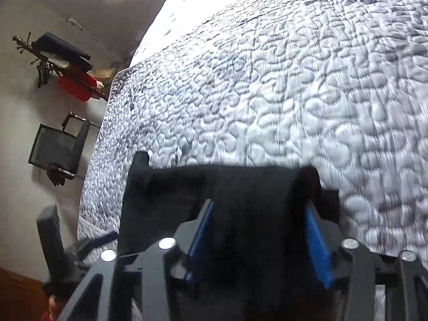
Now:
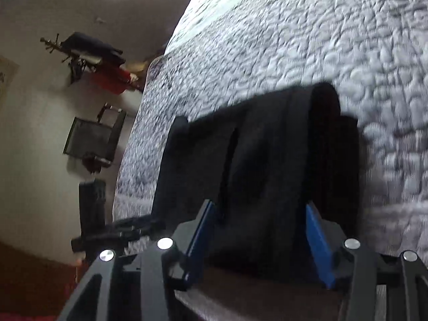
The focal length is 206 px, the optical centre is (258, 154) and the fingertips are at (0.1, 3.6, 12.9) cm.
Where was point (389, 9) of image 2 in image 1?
[385, 51]
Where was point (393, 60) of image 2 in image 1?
[387, 119]
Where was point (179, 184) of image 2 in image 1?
[142, 227]
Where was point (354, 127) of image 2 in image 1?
[336, 199]
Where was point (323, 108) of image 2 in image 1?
[304, 194]
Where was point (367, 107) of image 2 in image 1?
[352, 176]
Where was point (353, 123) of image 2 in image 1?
[334, 196]
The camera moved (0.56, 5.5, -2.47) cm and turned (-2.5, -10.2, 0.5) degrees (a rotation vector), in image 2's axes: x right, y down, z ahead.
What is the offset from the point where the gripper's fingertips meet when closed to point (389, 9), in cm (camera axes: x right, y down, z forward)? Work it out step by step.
Match in image 1: (385, 51)
Lens distortion: too large to triangulate
Depth by eye: about 16.6 cm
Right of the camera: about 16.1 cm
Down from the camera: about -17.7 cm
From the fingertips = (right, down, depth) - fingertips = (16.1, -17.7, 16.6) - (0.1, 3.6, 12.9) = (16.0, -21.3, 3.7) cm
Between the fingers? no
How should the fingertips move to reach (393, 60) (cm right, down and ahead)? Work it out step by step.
Match in image 1: (387, 119)
Lens distortion: too large to triangulate
Depth by eye: about 15.9 cm
Right of the camera: about 13.7 cm
Down from the camera: about -9.5 cm
From the fingertips = (right, down, depth) - fingertips = (13.7, -9.5, 15.9) - (0.1, 3.6, 12.9) = (13.6, -13.1, 3.0) cm
Between the fingers? no
